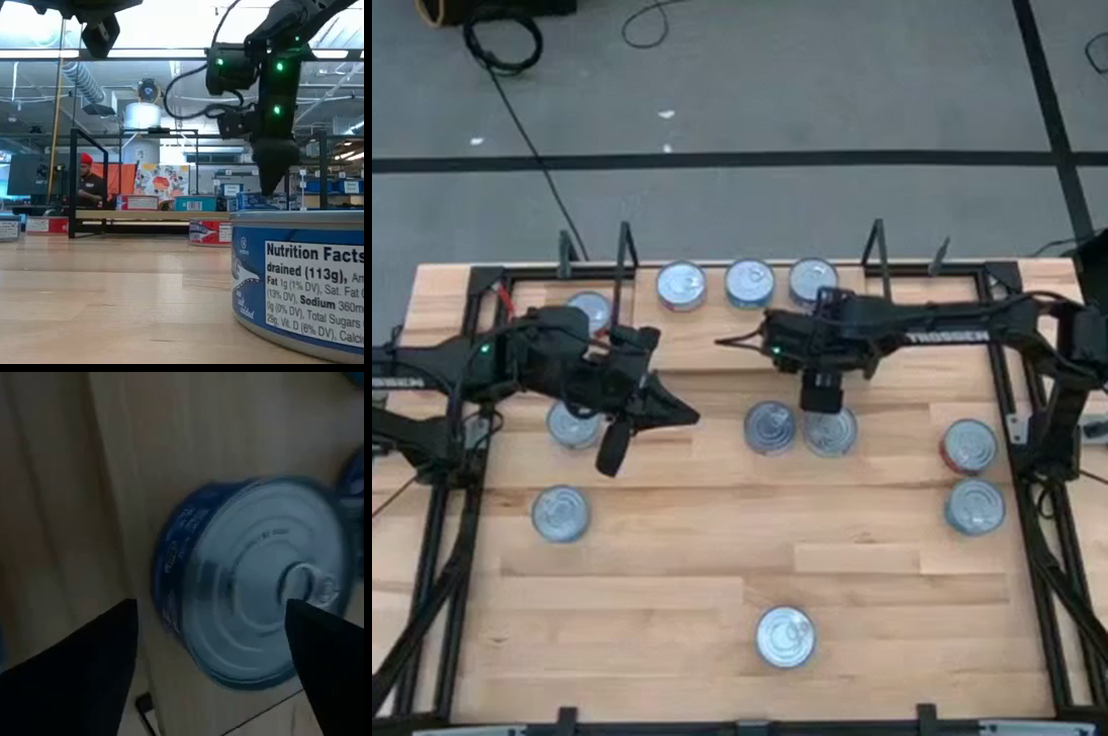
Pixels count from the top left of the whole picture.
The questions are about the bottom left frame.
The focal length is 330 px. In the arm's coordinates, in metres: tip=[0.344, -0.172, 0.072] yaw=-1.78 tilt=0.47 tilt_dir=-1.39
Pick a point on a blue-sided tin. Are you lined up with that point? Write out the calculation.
Blue-sided tin: pixel (254, 578)
Going straight down, the gripper lands at: (203, 605)
Gap right in the picture: about 0.021 m
Gap up in the picture: about 0.007 m
Picture right, in the arm's axes = (cos(yaw), sin(yaw)) = (cos(-1.78), sin(-1.78)) = (-0.208, -0.978)
Picture up, in the arm's axes = (-sin(yaw), cos(yaw)) = (0.978, -0.208)
Move = gap right * picture right + gap up * picture up = 0.021 * (-0.208, -0.978) + 0.007 * (0.978, -0.208) = (0.002, -0.022) m
New position = tip + move = (0.344, -0.172) + (0.002, -0.022) = (0.346, -0.194) m
Length of the move = sqrt(0.002^2 + (-0.022)^2) = 0.022 m
Lined up (within 0.02 m)? 0.022 >= 0.02, so no
